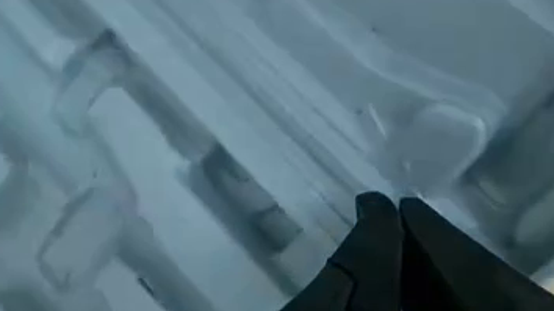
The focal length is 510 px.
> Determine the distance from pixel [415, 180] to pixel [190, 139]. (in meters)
roughly 0.07 meters
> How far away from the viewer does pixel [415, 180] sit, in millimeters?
roughly 122 millimeters
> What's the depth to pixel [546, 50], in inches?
roughly 4 inches
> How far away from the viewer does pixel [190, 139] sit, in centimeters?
roughly 16 centimeters
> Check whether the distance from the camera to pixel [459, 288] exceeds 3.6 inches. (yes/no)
no
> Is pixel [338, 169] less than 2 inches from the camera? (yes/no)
no
